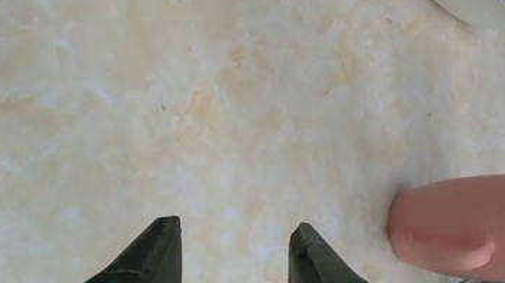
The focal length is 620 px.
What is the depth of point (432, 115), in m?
0.58
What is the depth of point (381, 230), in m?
0.50
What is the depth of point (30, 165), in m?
0.28
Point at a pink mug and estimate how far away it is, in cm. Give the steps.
Location: (467, 222)
Edge pixels: (468, 177), (468, 277)
Apparent size = 277 - 177 = 100 px
Real size: about 7.4 cm
Depth = focal length * real size / apparent size = 620 * 7.4 / 100 = 45.9 cm
